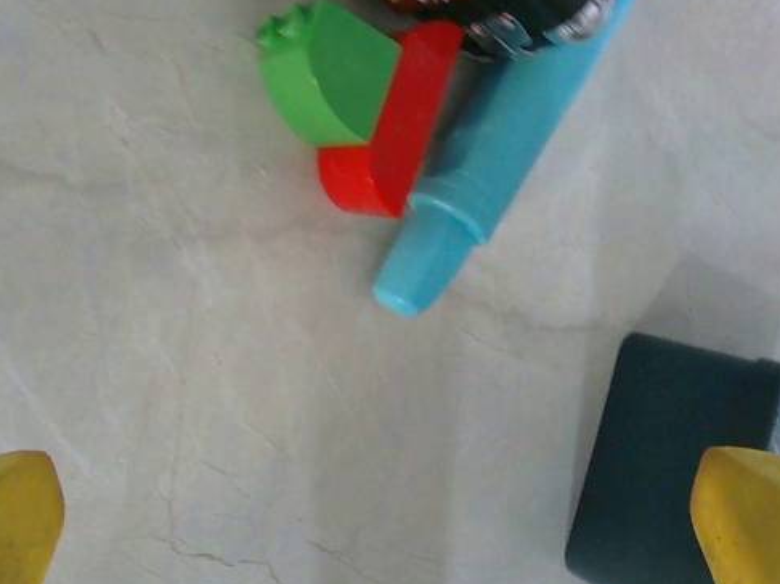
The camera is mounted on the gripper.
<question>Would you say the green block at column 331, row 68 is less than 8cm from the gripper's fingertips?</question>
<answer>no</answer>
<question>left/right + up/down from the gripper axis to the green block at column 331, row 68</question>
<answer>1.1cm left, 4.0cm up</answer>
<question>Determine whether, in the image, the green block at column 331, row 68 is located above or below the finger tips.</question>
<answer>above</answer>
